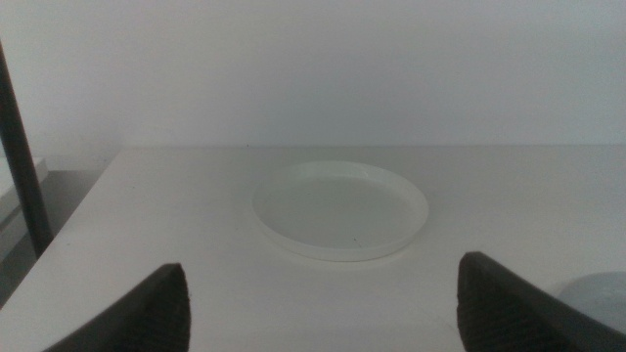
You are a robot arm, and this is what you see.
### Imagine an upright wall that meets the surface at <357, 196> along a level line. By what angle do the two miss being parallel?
89 degrees

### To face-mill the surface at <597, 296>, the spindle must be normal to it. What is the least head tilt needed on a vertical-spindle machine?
18 degrees

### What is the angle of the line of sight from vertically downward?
64 degrees

